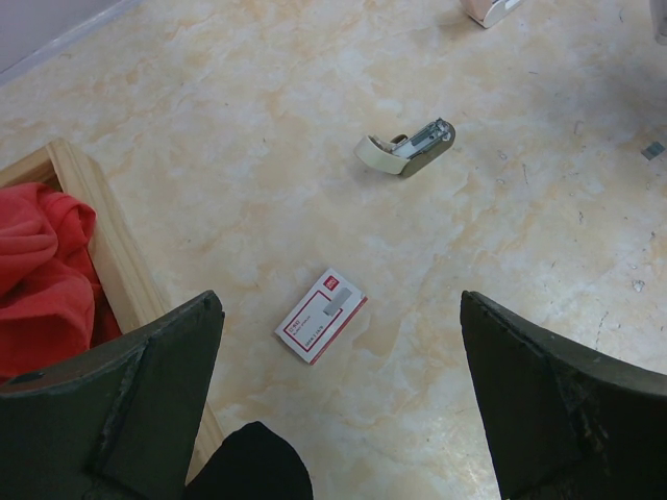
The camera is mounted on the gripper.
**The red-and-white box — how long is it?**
67 millimeters

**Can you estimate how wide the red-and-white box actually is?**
39 millimeters

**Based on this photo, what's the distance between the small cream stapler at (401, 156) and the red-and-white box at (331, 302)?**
132 millimeters

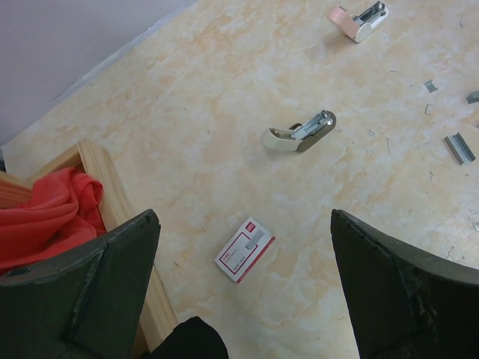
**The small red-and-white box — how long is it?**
68 millimeters

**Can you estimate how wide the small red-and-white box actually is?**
40 millimeters

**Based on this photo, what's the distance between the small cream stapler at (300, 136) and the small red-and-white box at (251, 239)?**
137 millimeters

